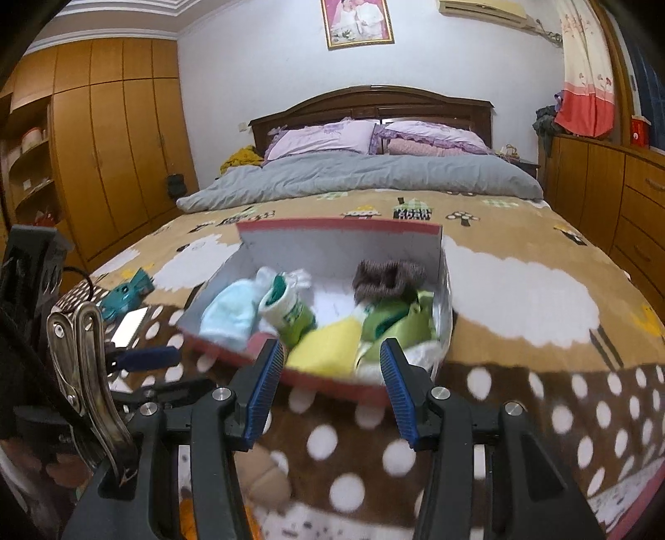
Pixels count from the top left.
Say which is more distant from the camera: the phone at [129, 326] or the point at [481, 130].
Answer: The point at [481, 130].
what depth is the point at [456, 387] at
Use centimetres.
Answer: Approximately 19.7 centimetres.
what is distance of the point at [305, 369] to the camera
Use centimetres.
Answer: Approximately 19.2 centimetres.
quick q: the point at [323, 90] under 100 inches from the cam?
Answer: Yes.
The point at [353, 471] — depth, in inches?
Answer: Approximately 6.2 inches.
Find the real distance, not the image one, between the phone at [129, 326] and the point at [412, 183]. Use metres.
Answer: Approximately 0.924 metres.
